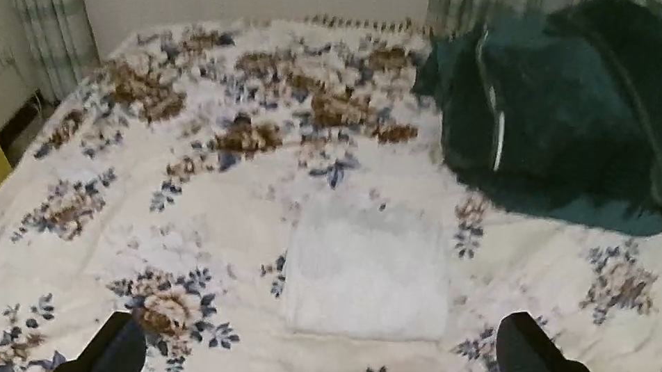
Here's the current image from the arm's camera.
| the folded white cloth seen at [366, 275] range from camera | 66 centimetres |
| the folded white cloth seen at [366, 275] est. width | 27 centimetres |
